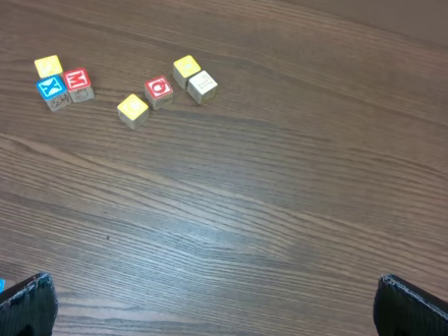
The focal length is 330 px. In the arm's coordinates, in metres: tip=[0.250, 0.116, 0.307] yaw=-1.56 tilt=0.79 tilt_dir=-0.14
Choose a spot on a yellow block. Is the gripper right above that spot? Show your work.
Yellow block: pixel (47, 64)
Where the gripper would land: (173, 291)
Error right in the picture ≈ -0.182 m
Error up in the picture ≈ 0.282 m
Picture right, in the arm's axes = (cos(yaw), sin(yaw)) = (cos(-1.56), sin(-1.56)) = (0.011, -1.000)
Picture up, in the arm's axes = (-sin(yaw), cos(yaw)) = (1.000, 0.011)
Move = error right × picture right + error up × picture up = -0.182 × (0.011, -1.000) + 0.282 × (1.000, 0.011) = (0.280, 0.185) m
Target = tip + move = (0.250, 0.116) + (0.280, 0.185) = (0.530, 0.301) m
Distance to move = √(0.280² + 0.185²) = 0.336 m
Lined up (within 0.02 m)? 0.336 ≥ 0.02, so no
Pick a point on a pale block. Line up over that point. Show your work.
Pale block: pixel (203, 86)
Where the gripper would land: (173, 291)
Error right in the picture ≈ 0.028 m
Error up in the picture ≈ 0.268 m
Picture right, in the arm's axes = (cos(yaw), sin(yaw)) = (cos(-1.56), sin(-1.56)) = (0.011, -1.000)
Picture up, in the arm's axes = (-sin(yaw), cos(yaw)) = (1.000, 0.011)
Move = error right × picture right + error up × picture up = 0.028 × (0.011, -1.000) + 0.268 × (1.000, 0.011) = (0.268, -0.025) m
Target = tip + move = (0.250, 0.116) + (0.268, -0.025) = (0.518, 0.091) m
Distance to move = √(0.268² + (-0.025)²) = 0.269 m
Lined up before the move (within 0.02 m)? 0.269 ≥ 0.02, so no
